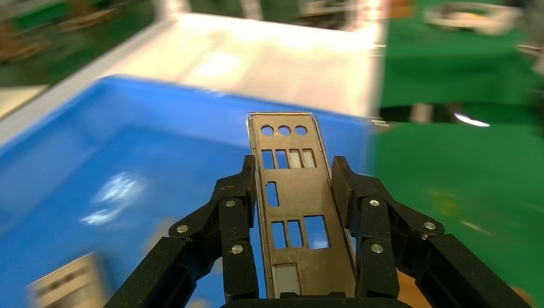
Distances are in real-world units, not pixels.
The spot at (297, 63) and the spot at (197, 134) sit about 0.236 meters from each other.
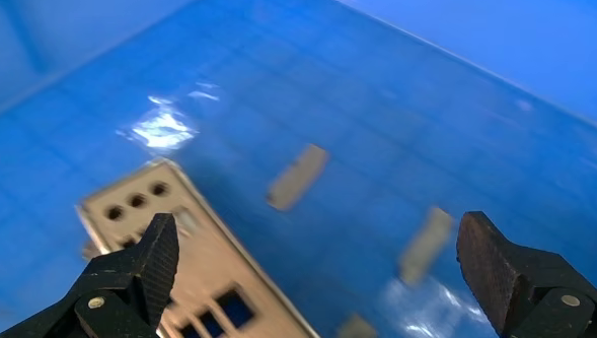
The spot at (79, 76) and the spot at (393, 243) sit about 0.205 meters from each other.
